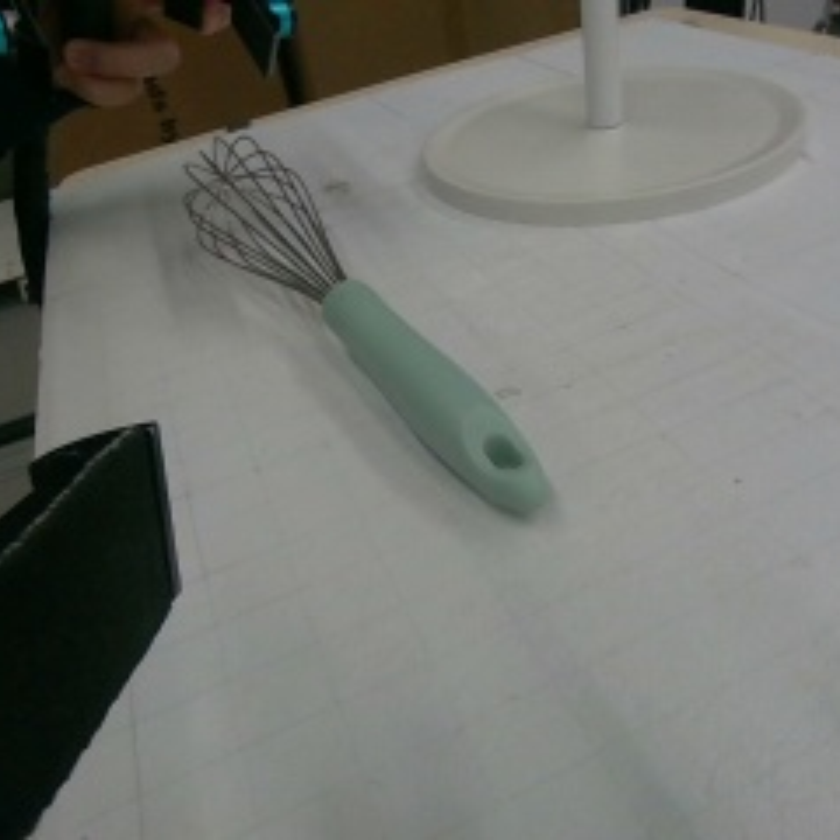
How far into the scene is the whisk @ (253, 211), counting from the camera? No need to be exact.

~43 centimeters

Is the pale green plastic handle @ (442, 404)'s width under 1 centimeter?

No

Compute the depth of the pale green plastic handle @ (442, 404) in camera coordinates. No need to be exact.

~23 centimeters

